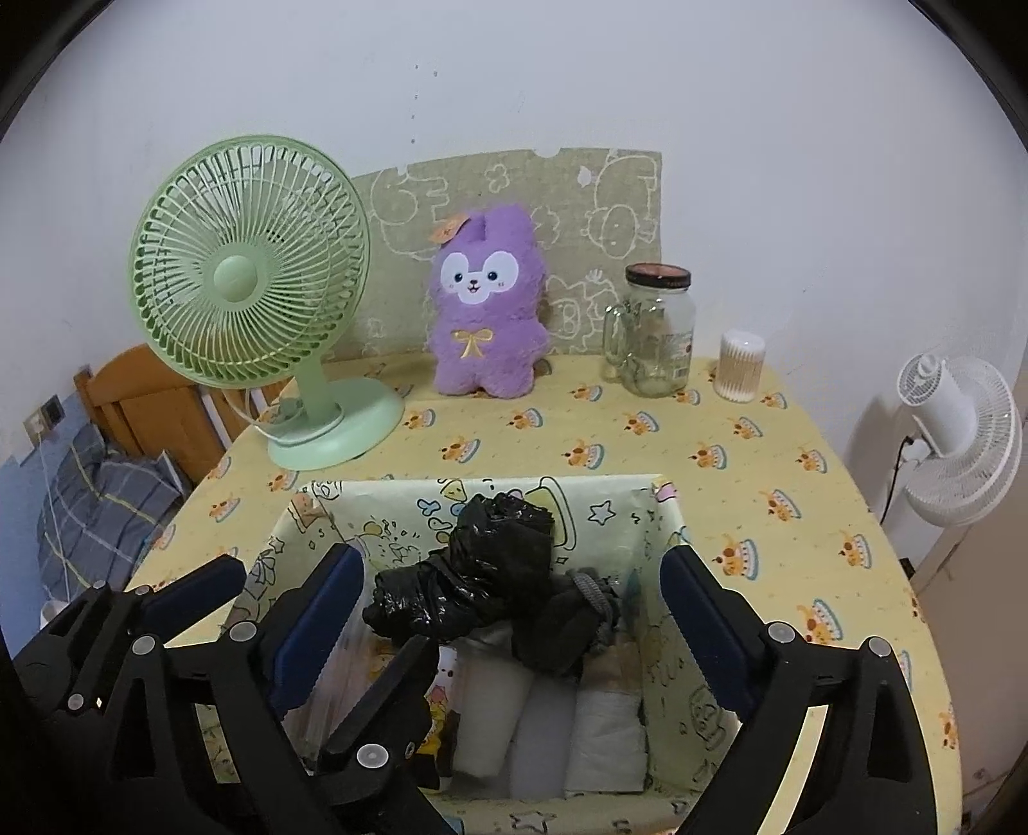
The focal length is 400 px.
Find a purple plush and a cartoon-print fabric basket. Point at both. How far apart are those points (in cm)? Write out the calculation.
Purple plush: at (487, 340), depth ≈ 41.3 cm
Cartoon-print fabric basket: at (615, 523), depth ≈ 19.2 cm
Difference in the image plane ≈ 16.7 cm
Depth difference = 41.3 - 19.2 = 22.1 cm
Straight-line distance = √(difference in the image plane² + depth difference²) = √(16.7² + 22.1²) = 27.7 cm
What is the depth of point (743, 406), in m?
0.395
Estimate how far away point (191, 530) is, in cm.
29.9
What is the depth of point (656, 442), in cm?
35.7
